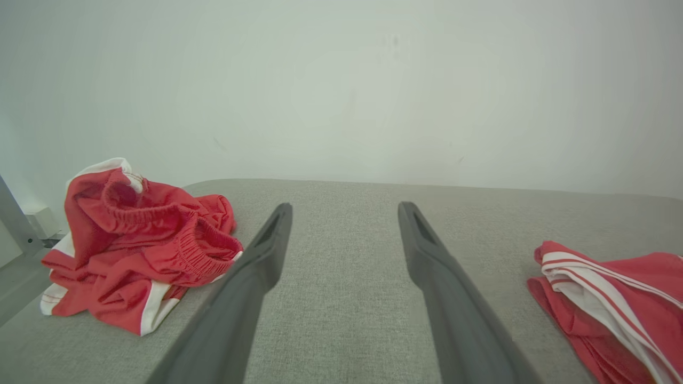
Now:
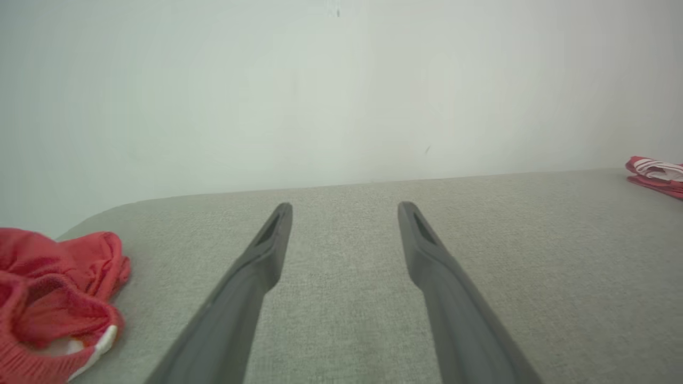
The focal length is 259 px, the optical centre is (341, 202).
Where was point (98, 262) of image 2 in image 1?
[218, 214]
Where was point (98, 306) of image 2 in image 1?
[228, 239]
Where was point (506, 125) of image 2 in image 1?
[535, 147]
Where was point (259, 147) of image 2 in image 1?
[316, 145]
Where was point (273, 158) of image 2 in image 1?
[326, 155]
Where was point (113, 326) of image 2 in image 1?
[241, 252]
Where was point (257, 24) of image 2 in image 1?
[330, 46]
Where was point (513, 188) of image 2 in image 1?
[532, 200]
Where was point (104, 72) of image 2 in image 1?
[203, 73]
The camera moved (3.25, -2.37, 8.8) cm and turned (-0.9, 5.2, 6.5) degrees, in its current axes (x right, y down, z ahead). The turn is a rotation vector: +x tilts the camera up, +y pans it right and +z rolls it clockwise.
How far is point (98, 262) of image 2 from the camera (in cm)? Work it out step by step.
Match in image 1: (218, 214)
Lens distortion: too large to triangulate
Estimated depth ~ 21.4 cm
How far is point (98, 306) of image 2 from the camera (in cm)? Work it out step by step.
Match in image 1: (228, 239)
Lens distortion: too large to triangulate
Estimated depth ~ 17.4 cm
